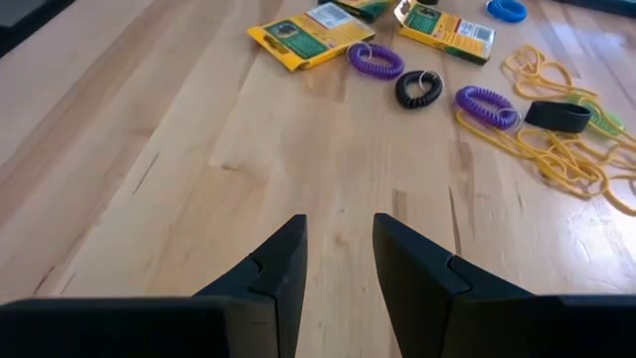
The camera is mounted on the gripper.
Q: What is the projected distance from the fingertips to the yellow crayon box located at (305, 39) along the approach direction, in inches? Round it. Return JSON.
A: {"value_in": 10}
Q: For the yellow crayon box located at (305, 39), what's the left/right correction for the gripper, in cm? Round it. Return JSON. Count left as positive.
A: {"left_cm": 2}
